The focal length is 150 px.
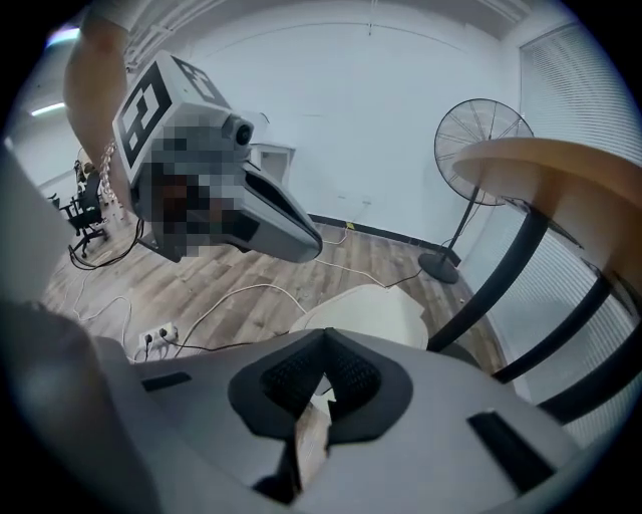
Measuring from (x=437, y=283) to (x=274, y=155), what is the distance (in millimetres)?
1879

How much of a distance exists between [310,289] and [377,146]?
141.0 cm

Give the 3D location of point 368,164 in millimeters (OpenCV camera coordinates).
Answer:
(450, -898, 1324)

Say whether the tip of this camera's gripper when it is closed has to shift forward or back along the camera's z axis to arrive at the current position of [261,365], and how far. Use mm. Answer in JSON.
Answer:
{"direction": "back", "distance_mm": 46}

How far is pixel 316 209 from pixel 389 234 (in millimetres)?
890

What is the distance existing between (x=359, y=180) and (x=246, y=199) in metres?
1.581

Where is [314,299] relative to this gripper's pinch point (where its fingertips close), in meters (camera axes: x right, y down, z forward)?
(-0.040, 0.202, 0.761)

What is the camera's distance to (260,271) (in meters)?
0.997

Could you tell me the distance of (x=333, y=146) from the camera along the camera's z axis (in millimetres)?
1307

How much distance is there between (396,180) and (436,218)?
2.019ft

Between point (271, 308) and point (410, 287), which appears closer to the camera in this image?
point (271, 308)

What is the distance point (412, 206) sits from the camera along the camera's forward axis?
1.420 metres

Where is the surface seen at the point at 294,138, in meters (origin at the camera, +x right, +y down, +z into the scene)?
(-0.292, -1.223, 1.335)

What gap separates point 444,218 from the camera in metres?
1.373

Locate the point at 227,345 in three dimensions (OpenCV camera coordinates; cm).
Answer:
(-43.8, 41.3, 57.3)

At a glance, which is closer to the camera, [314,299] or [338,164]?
[314,299]

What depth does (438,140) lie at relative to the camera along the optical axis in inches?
30.88

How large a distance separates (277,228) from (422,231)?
1.853 m

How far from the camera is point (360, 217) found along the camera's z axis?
164.0cm

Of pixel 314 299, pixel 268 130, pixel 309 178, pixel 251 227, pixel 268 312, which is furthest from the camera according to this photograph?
pixel 309 178

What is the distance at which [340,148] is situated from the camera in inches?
51.30

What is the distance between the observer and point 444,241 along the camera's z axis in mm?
1501

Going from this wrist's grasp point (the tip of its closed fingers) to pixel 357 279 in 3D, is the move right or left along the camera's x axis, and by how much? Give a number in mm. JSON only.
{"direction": "right", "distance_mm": 255}

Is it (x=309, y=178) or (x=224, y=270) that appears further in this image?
(x=309, y=178)

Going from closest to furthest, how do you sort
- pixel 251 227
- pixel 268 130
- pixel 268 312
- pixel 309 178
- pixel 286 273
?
1. pixel 251 227
2. pixel 268 312
3. pixel 286 273
4. pixel 268 130
5. pixel 309 178

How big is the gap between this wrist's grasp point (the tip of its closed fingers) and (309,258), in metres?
0.057

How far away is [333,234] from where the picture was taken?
1575 mm
